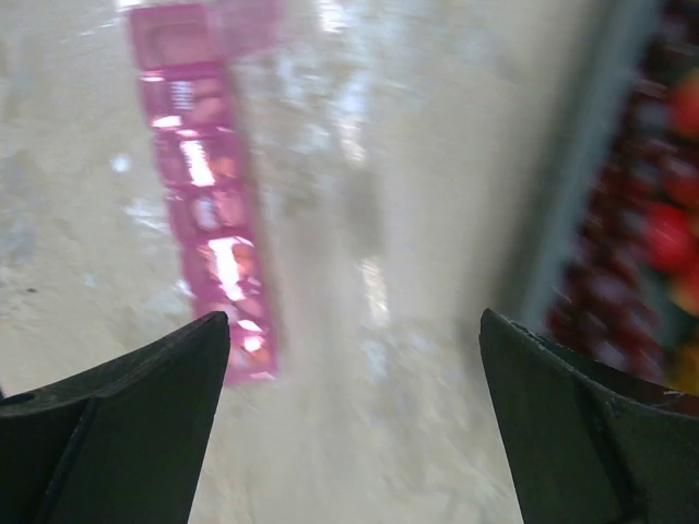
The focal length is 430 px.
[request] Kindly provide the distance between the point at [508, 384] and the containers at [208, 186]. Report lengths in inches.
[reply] 6.8 in
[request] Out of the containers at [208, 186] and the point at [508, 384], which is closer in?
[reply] The point at [508, 384]
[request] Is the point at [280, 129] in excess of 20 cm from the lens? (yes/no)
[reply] Yes
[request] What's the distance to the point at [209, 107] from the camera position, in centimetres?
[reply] 21.3 cm
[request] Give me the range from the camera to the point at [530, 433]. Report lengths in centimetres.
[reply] 10.6 cm
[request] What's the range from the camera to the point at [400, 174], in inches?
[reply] 10.0 in
